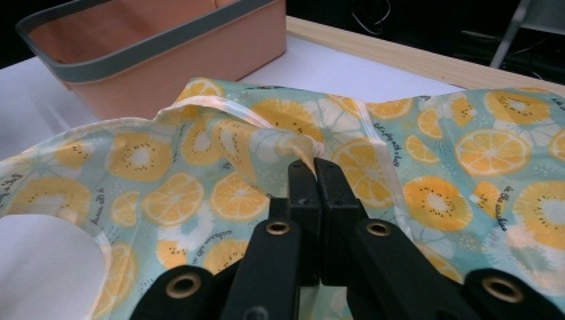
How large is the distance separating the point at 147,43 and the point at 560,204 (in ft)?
1.104

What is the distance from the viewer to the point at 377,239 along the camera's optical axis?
6.5 centimetres

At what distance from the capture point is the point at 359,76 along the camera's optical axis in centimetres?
33.6

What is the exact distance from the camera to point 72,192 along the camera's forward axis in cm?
19.1

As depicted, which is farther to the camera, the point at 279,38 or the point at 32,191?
the point at 279,38

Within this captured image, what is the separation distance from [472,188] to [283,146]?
174mm

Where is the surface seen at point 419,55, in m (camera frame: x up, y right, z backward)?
(0.139, 0.183, -0.384)

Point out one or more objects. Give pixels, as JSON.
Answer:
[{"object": "fruit-print tote bag", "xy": [201, 166]}]

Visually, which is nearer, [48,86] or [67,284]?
[67,284]

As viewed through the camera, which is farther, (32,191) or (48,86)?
(48,86)

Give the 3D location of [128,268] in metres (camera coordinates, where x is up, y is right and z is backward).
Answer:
(-0.076, -0.107, -0.200)

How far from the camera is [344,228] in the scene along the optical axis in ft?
0.249

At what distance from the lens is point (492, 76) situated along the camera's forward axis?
33.7 cm

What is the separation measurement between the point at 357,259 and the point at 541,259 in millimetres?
186

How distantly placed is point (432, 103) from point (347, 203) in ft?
0.776

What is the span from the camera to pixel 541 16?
1262 mm

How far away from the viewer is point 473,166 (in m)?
0.229

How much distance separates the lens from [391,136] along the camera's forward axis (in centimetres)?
25.8
